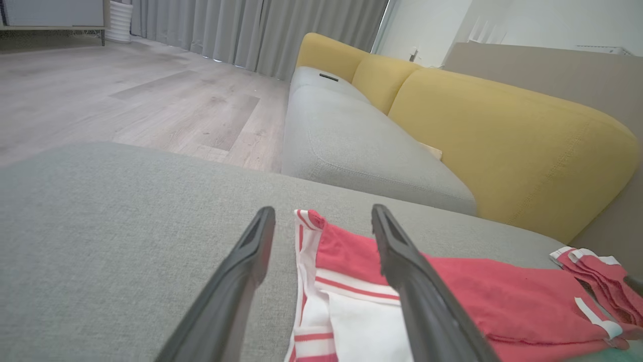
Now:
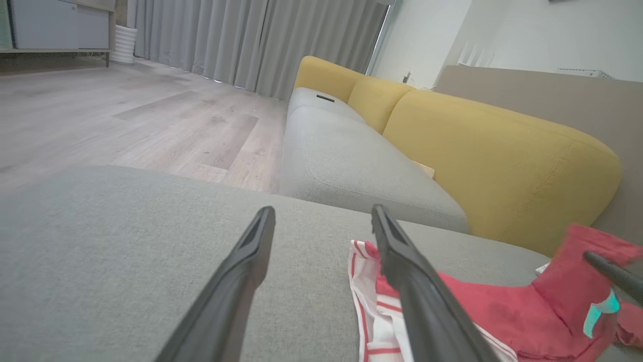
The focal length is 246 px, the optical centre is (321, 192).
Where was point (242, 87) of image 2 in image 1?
[243, 67]
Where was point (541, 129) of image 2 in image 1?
[557, 108]
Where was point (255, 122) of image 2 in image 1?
[256, 103]
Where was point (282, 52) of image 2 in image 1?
[284, 29]
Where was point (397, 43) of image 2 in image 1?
[404, 20]
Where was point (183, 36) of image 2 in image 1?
[180, 13]
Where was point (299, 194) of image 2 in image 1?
[302, 175]
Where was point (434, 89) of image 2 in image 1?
[442, 68]
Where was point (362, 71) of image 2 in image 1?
[367, 49]
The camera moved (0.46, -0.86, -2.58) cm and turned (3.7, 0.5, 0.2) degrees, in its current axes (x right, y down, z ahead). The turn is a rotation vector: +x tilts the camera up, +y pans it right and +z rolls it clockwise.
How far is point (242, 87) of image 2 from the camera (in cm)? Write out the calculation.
In image 1: (243, 67)
Lens distortion: small
With the camera's turn undone = (243, 67) rotated by (-3.7, -0.5, -0.2) degrees = (243, 86)
Disparity in x = 243 - 242 = 1 px, too small to triangulate
Depth by eye ≈ 343.1 cm
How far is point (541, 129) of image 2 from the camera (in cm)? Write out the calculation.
In image 1: (557, 108)
Lens distortion: too large to triangulate
Depth by eye ≈ 70.2 cm
